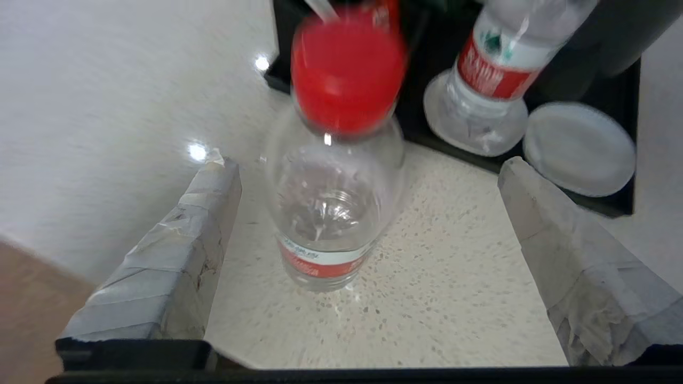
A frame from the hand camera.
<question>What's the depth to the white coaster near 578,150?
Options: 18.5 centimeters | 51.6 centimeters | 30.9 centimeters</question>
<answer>30.9 centimeters</answer>
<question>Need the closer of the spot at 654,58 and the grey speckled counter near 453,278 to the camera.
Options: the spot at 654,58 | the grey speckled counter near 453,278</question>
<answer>the grey speckled counter near 453,278</answer>
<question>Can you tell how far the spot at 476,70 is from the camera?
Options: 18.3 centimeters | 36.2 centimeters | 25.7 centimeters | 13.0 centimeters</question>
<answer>25.7 centimeters</answer>
